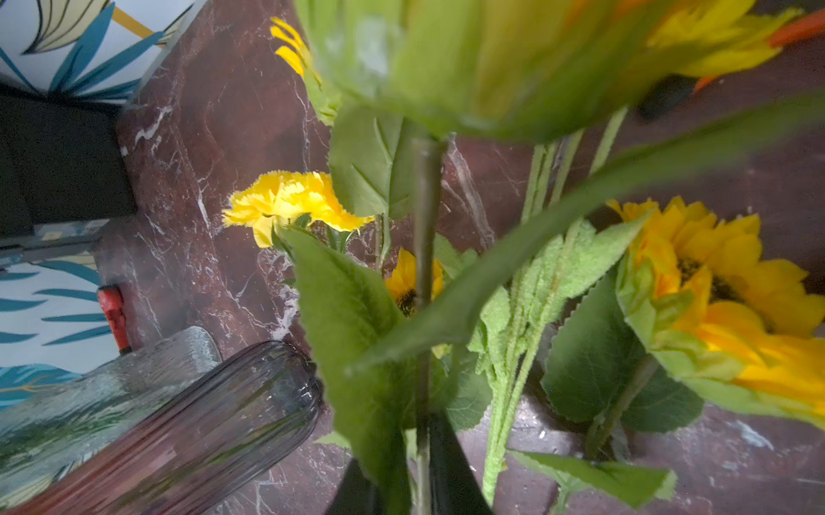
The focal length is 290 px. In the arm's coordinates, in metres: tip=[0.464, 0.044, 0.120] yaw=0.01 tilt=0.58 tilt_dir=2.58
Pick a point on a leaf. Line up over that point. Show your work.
Leaf: at (371, 419)
Going straight down, the gripper lands at: (467, 339)
Gap right in the picture ≈ 0.005 m (measured in the arm's xy plane; from this camera angle, the point appears left of the landing spot)
Gap up in the picture ≈ 0.020 m (measured in the arm's xy plane; from this camera angle, the point appears below the landing spot)
Picture right, in the arm's axes = (cos(yaw), sin(yaw)) = (cos(0.01), sin(0.01)) = (1.000, 0.010)
Picture up, in the arm's axes = (-sin(yaw), cos(yaw)) = (-0.010, 1.000)
Move = gap right * picture right + gap up * picture up = 0.005 * (1.000, 0.010) + 0.020 * (-0.010, 1.000) = (0.005, 0.020) m
New position = tip + move = (0.464, 0.044) + (0.005, 0.020) = (0.469, 0.064) m
Length of the move = sqrt(0.005^2 + 0.020^2) = 0.021 m
Already lined up (within 0.02 m)? 0.021 >= 0.02, so no
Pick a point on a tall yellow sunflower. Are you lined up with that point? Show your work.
Tall yellow sunflower: at (720, 310)
Going straight down, the gripper lands at: (467, 339)
Gap right in the picture ≈ 0.080 m
Gap up in the picture ≈ 0.038 m
Picture right, in the arm's axes = (cos(yaw), sin(yaw)) = (cos(0.01), sin(0.01)) = (1.000, 0.010)
Picture up, in the arm's axes = (-sin(yaw), cos(yaw)) = (-0.010, 1.000)
Move = gap right * picture right + gap up * picture up = 0.080 * (1.000, 0.010) + 0.038 * (-0.010, 1.000) = (0.080, 0.039) m
New position = tip + move = (0.464, 0.044) + (0.080, 0.039) = (0.544, 0.083) m
Length of the move = sqrt(0.080^2 + 0.039^2) = 0.089 m
Lined up (within 0.02 m)? 0.089 >= 0.02, so no
